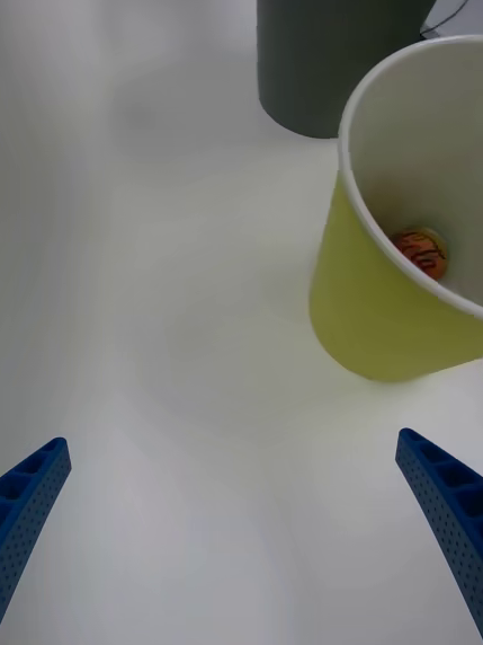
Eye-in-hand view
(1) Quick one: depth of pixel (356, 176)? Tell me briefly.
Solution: Pixel (356, 176) has a depth from the camera of 35.2cm.
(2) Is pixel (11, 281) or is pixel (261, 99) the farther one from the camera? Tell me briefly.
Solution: Of the two, pixel (11, 281) and pixel (261, 99), the farther is pixel (261, 99).
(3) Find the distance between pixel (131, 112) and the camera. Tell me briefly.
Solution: Seen from the camera, pixel (131, 112) lies at a depth of 56.6cm.
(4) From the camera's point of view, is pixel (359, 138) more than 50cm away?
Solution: No
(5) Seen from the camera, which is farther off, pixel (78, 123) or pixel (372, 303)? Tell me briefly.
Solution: Between pixel (78, 123) and pixel (372, 303), the more distant from the lens is pixel (78, 123).
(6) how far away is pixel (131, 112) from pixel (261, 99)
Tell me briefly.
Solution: A string stretched from pixel (261, 99) to pixel (131, 112) would measure 17.0cm.
